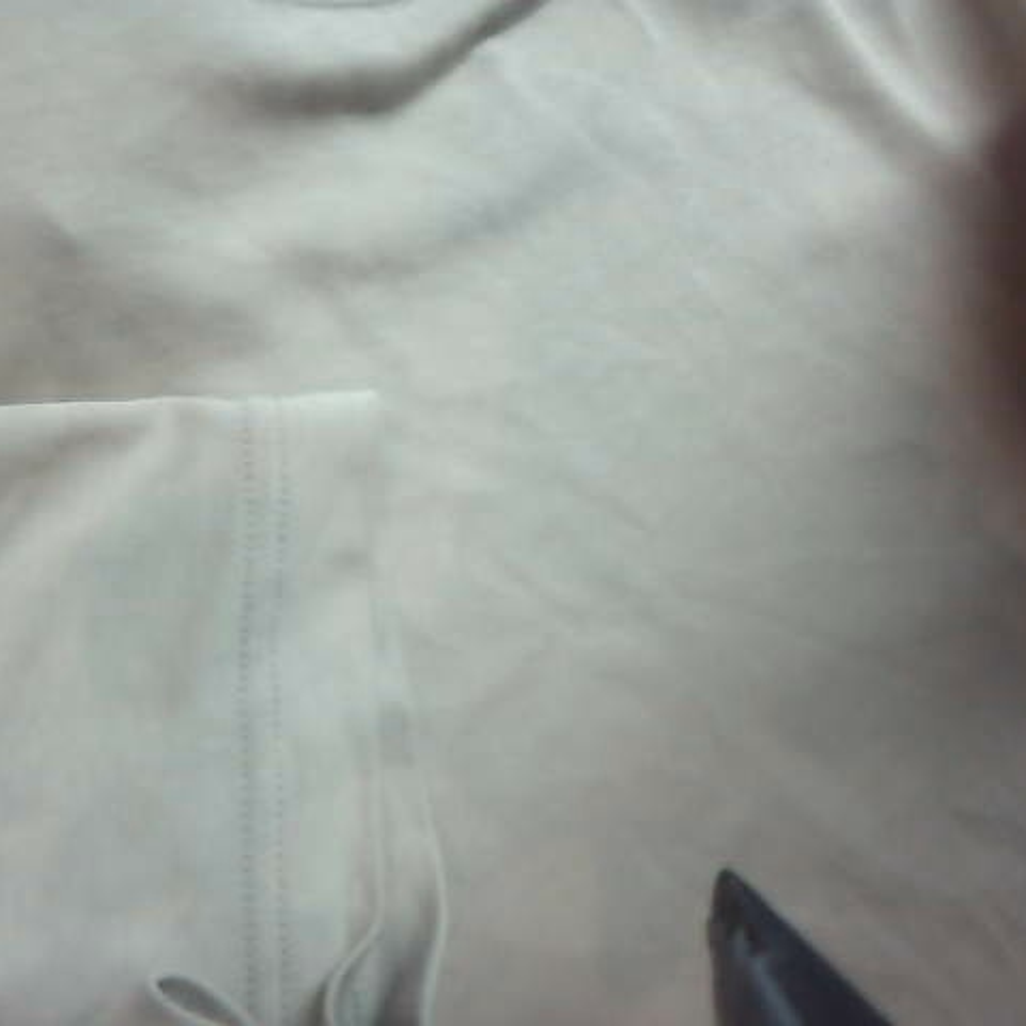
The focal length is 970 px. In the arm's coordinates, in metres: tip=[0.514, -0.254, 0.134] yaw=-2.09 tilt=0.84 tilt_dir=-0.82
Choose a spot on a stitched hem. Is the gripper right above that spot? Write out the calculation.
Stitched hem: pixel (266, 706)
Where the gripper would land: (215, 857)
Gap right in the image ~ 0.007 m
Gap up in the image ~ 0.026 m
Image right, in the arm's axes = (cos(yaw), sin(yaw)) = (cos(-2.09), sin(-2.09)) = (-0.496, -0.868)
Image up, in the arm's axes = (-sin(yaw), cos(yaw)) = (0.868, -0.496)
Move = gap right * image right + gap up * image up = 0.007 * (-0.496, -0.868) + 0.026 * (0.868, -0.496) = (0.019, -0.019) m
New position = tip + move = (0.514, -0.254) + (0.019, -0.019) = (0.533, -0.273) m
Distance to move = sqrt(0.019**2 + (-0.019)**2) = 0.027 m
Lined up (within 0.02 m)? 0.027 >= 0.02, so no
